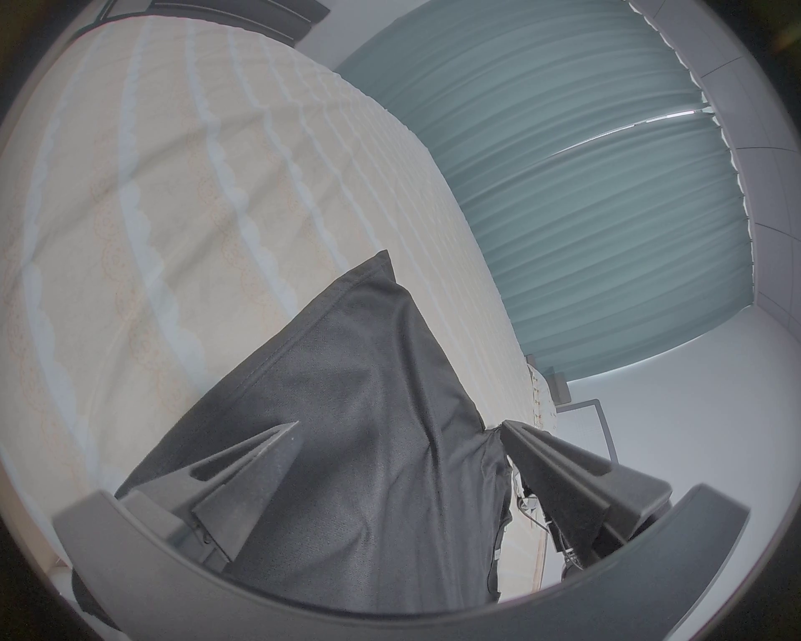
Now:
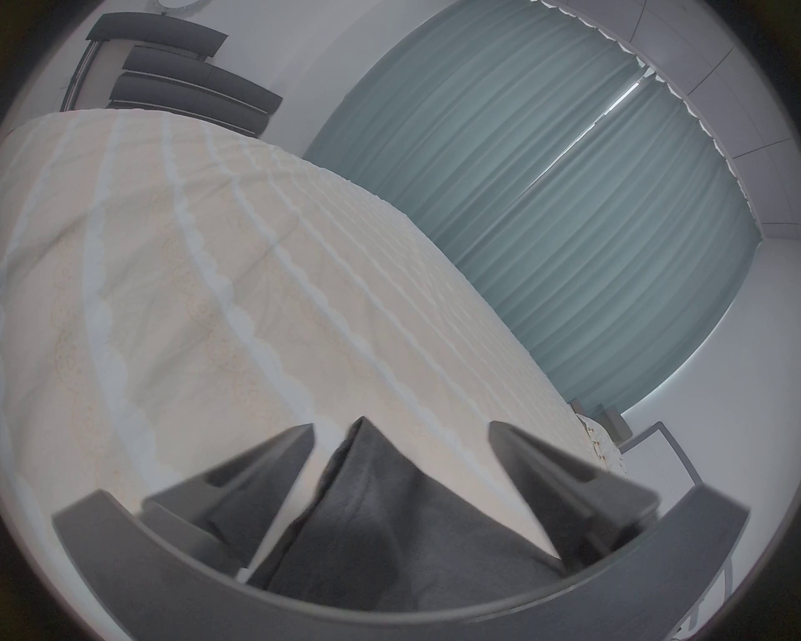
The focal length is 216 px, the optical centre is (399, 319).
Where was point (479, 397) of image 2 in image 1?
[447, 281]
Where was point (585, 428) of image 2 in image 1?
[530, 375]
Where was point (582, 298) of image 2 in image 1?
[563, 269]
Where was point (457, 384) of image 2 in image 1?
[435, 266]
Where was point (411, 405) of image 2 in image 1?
[409, 256]
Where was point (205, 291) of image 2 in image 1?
[331, 173]
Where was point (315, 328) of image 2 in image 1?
[373, 205]
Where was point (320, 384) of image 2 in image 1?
[375, 227]
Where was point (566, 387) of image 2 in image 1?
[527, 341]
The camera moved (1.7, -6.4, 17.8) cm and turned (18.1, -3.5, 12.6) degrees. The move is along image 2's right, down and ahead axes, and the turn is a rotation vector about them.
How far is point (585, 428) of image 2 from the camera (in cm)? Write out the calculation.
Match in image 1: (530, 375)
Lens distortion: too large to triangulate
Depth ≈ 87.8 cm
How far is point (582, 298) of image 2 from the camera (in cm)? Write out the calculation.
Match in image 1: (563, 269)
Lens distortion: too large to triangulate
Depth ≈ 106.9 cm
